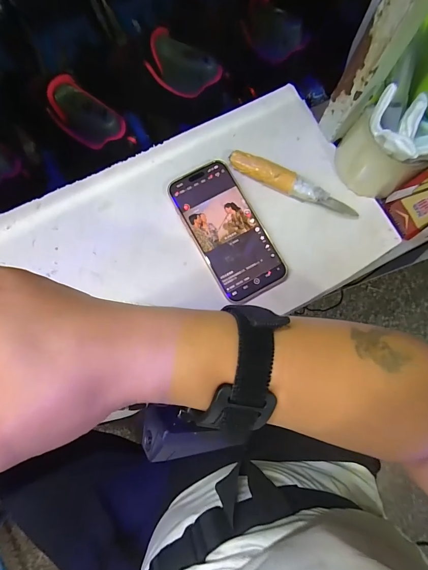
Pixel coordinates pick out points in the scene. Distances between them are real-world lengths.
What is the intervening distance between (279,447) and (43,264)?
387 mm

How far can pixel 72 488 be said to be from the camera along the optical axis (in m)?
0.489

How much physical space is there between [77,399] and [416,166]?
0.399m

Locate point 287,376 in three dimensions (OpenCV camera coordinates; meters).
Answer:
(0.040, 0.049, 0.166)

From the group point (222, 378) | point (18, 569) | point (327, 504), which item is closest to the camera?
point (222, 378)

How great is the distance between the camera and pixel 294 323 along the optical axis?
0.185m

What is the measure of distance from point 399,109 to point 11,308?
0.419 metres

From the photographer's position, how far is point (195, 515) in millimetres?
324

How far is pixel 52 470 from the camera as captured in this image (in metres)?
0.504

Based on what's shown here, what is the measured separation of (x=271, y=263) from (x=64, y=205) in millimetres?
262

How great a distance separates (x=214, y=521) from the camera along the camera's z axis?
0.310m

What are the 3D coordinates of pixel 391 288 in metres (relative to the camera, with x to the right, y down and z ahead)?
(0.697, 0.013, 1.221)

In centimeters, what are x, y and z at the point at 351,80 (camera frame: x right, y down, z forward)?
(14.1, -21.0, 32.0)

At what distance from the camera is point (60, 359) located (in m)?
0.132

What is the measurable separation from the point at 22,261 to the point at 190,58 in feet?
1.094

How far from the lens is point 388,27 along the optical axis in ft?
0.853

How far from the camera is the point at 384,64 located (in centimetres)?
29.1

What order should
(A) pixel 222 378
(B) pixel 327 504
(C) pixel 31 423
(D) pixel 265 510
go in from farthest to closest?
(B) pixel 327 504 > (D) pixel 265 510 > (A) pixel 222 378 > (C) pixel 31 423

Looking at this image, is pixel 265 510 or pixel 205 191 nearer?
pixel 265 510

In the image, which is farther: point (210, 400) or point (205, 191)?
point (205, 191)

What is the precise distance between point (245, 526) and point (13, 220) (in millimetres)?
421

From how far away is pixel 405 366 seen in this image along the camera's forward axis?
183 millimetres
